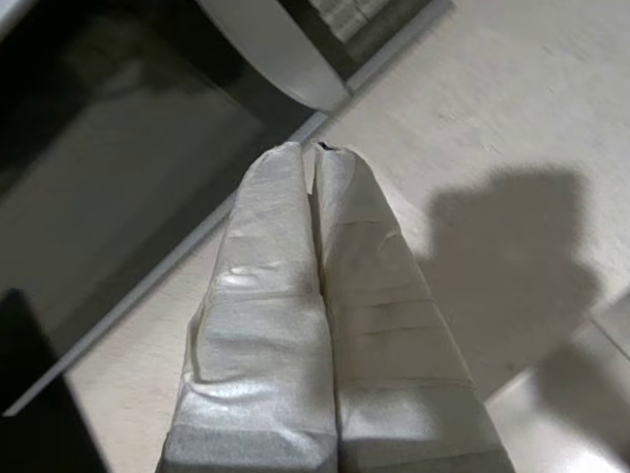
From where the picture was taken, pixel (102,155) is about 15.0 inches away.
The camera sees pixel (565,94) at a depth of 17.6 inches.
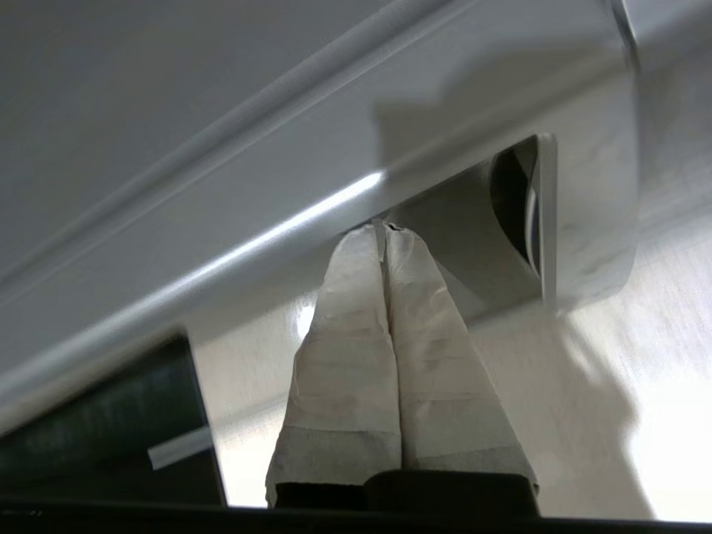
From where the picture was taken, pixel (610,339) is about 12.6 inches away.
The camera sees pixel (613,343) at a depth of 12.5 inches.
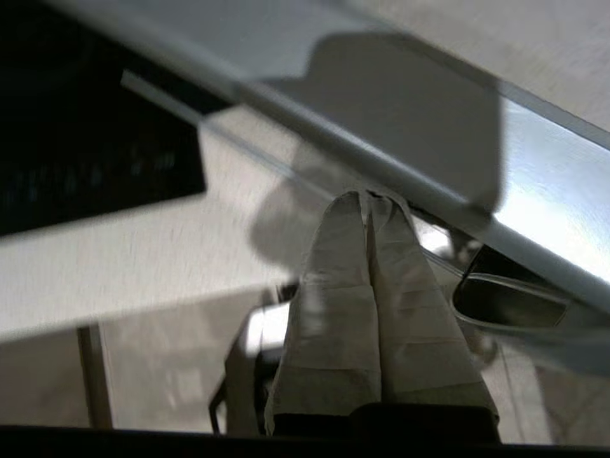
From where the picture was taken, pixel (134,401) is about 50.1 inches away.
The camera sees pixel (71,365) at a depth of 47.0 inches.
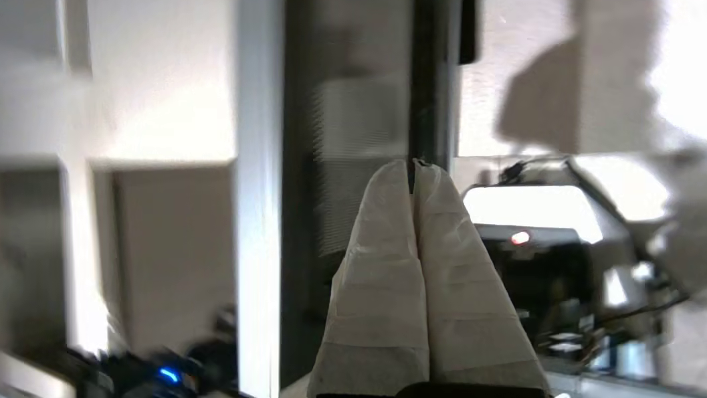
From where the picture was taken, pixel (634,11) is about 14.1 inches away.
The camera sees pixel (687,87) at a depth of 13.5 inches.
